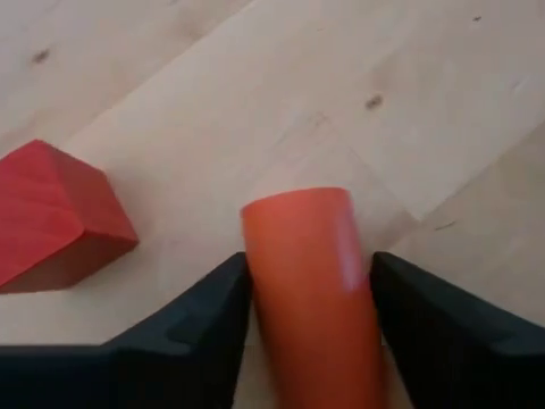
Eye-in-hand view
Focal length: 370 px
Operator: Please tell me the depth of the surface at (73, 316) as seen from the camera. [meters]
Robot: Roughly 0.109 m.
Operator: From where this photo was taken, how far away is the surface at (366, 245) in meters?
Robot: Roughly 0.104 m.
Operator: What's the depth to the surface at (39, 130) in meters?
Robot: Around 0.119 m.
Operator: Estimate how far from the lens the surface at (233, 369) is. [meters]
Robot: Somewhere near 0.084 m.
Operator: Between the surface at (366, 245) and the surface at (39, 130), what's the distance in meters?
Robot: The distance is about 0.109 m.
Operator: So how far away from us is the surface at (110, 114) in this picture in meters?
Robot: Depth: 0.117 m.
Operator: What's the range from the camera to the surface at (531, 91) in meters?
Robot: It's roughly 0.107 m from the lens.
